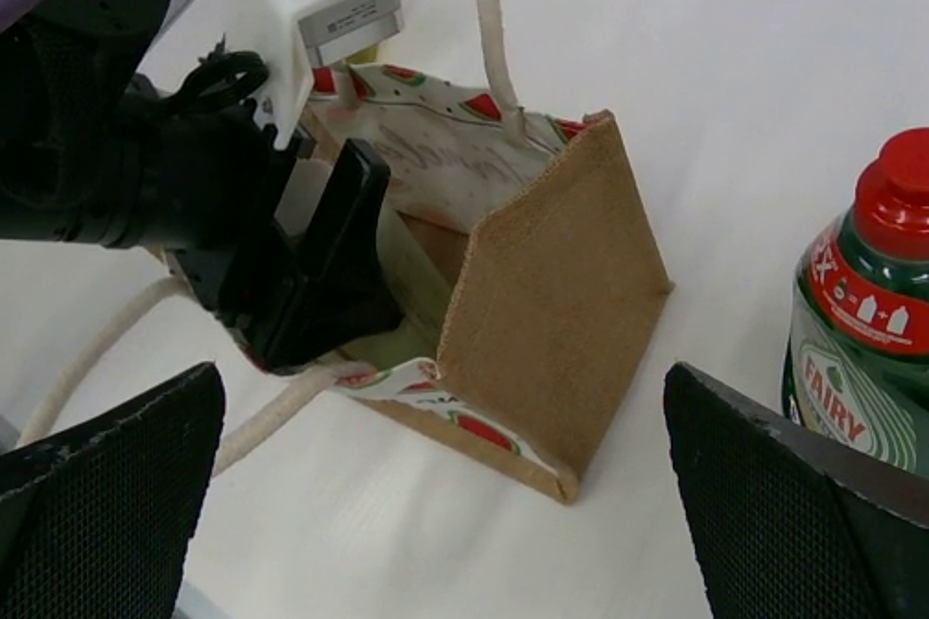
<question>how far the green bottle from gripper fingers
In centimetres, please.</question>
<answer>Around 13.8cm.</answer>
<question>The gripper needs to line up with the red cap near column 924, row 194; what side-to-side move does that take (centimetres)?</question>
<answer>Right: 11.9cm.</answer>
<question>how much further does the gripper need to advance to be level with the red cap near column 924, row 194
In centimetres, please.</question>
<answer>Around 4.8cm.</answer>
<question>What is the projected distance from the fingertips to the canvas bag near column 522, row 205 along the approach direction (centimetres)?</question>
<answer>Around 12.4cm.</answer>
